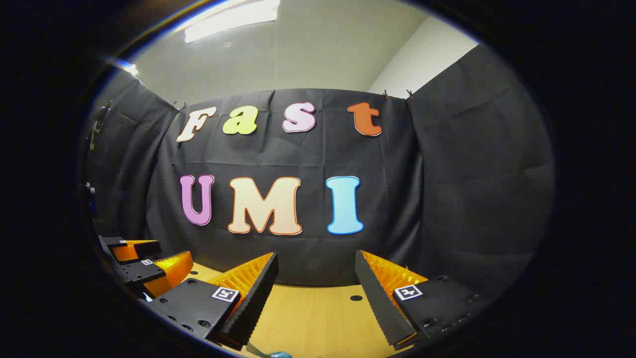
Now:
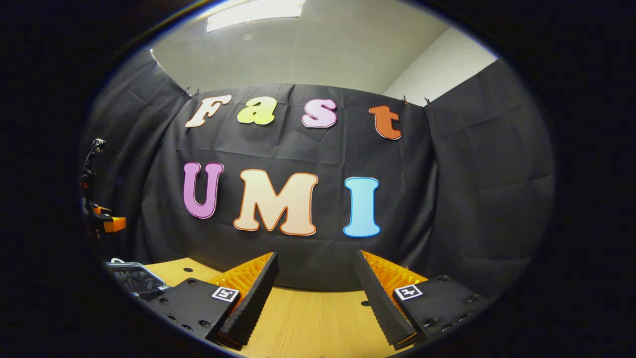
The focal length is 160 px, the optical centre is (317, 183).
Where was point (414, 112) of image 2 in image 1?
[395, 106]
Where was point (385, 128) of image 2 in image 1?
[365, 125]
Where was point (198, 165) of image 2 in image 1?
[191, 177]
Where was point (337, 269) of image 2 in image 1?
[326, 264]
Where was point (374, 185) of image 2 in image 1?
[355, 183]
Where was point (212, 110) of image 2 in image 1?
[200, 123]
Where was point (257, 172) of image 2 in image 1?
[245, 179]
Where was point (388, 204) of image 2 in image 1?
[370, 200]
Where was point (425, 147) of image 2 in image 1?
[408, 141]
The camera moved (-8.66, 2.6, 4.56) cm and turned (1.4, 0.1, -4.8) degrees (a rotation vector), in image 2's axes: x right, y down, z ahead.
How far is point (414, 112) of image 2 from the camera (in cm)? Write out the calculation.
In image 1: (395, 106)
Lens distortion: too large to triangulate
Depth ≈ 89.1 cm
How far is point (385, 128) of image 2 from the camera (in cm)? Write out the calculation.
In image 1: (365, 125)
Lens distortion: too large to triangulate
Depth ≈ 82.9 cm
